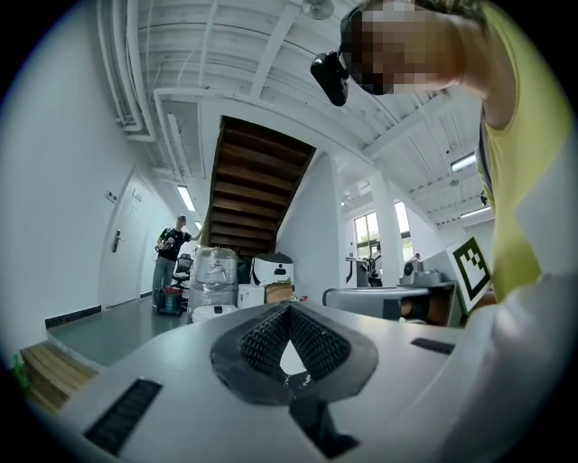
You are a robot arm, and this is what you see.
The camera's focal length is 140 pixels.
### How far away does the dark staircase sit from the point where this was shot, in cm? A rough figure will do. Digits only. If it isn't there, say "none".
196

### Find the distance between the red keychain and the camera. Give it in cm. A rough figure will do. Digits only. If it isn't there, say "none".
none

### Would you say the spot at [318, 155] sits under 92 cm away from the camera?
no

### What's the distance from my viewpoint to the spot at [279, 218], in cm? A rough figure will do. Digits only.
247

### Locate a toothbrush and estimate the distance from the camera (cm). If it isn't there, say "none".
none

